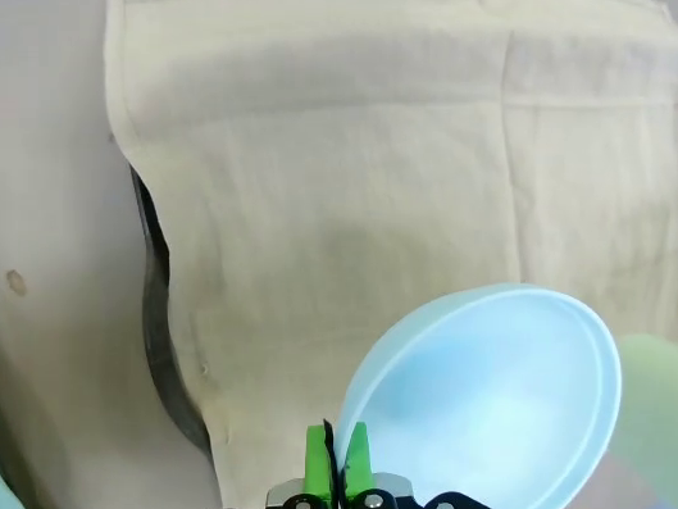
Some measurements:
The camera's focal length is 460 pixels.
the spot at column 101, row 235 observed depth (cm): 21.2
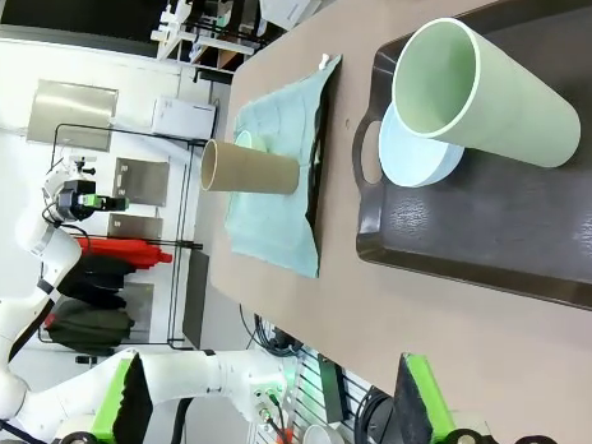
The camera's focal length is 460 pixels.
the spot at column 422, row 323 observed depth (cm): 51.0
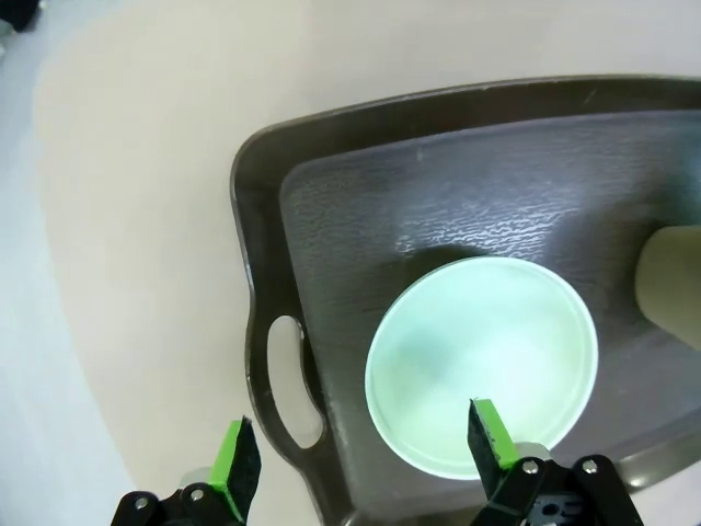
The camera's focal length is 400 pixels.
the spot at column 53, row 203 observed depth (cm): 21.9
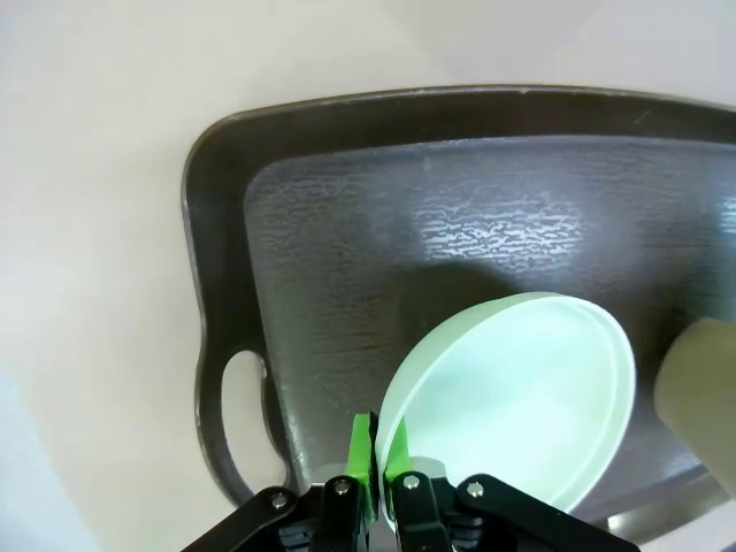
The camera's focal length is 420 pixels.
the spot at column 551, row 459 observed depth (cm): 18.0
